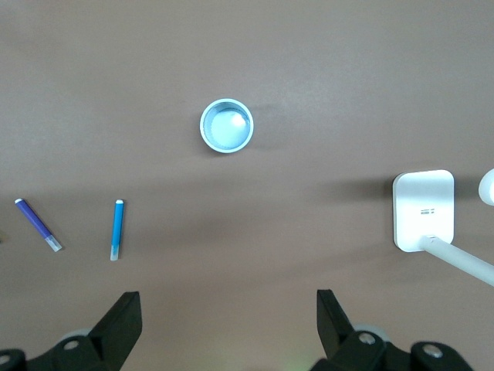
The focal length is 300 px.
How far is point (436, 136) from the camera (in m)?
0.60
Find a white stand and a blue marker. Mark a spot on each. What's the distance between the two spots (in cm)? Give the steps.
White stand: at (424, 193), depth ≈ 59.9 cm
Blue marker: at (29, 214), depth ≈ 61.3 cm
Gap across the image ≈ 81.1 cm
Depth gap = 61.3 - 59.9 = 1.4 cm
Straight-line distance = sqrt(gap across the image^2 + depth gap^2) = sqrt(81.1^2 + 1.4^2) = 81.1 cm
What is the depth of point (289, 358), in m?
0.69
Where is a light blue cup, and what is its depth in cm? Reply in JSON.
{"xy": [227, 123], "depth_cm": 59.0}
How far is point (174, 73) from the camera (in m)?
0.58
